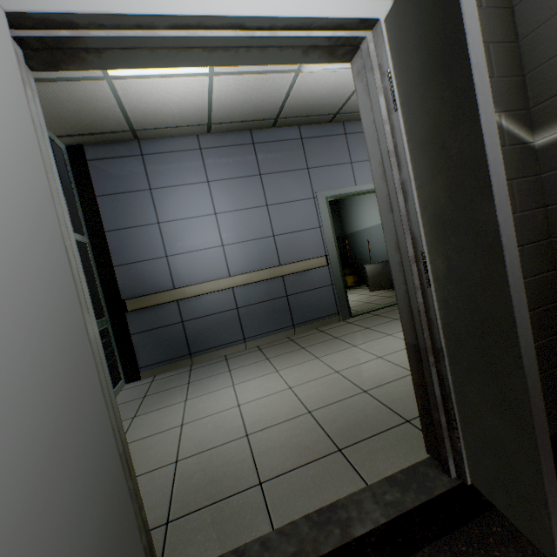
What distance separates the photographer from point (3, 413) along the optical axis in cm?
58

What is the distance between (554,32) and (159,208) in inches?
158

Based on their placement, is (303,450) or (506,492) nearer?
(506,492)

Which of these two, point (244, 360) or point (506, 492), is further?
point (244, 360)

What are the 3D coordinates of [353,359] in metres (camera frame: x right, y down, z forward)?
(0.81, 0.87, 3.01)

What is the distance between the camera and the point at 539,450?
896mm

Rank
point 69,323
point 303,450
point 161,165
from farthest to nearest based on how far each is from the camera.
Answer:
1. point 161,165
2. point 303,450
3. point 69,323

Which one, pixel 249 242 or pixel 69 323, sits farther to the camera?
pixel 249 242

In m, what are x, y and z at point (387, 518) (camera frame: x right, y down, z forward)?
(0.48, 1.04, 1.21)

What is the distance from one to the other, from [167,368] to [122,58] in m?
3.75

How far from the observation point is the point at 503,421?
1.01 meters

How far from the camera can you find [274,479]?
5.16 ft

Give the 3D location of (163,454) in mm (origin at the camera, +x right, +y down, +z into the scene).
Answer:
(-842, 1287, 2033)

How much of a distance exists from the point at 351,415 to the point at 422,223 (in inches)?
57.8

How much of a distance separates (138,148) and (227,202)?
1.41 metres

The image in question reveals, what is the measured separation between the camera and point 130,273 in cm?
389

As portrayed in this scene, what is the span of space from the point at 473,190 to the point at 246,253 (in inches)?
141

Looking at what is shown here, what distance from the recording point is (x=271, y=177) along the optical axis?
4418mm

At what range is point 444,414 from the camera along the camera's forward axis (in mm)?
1325

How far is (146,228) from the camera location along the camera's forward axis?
13.0 feet

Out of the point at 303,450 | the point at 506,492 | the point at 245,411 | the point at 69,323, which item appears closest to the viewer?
the point at 69,323

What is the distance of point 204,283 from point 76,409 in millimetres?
3383

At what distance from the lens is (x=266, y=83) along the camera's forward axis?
3311 millimetres
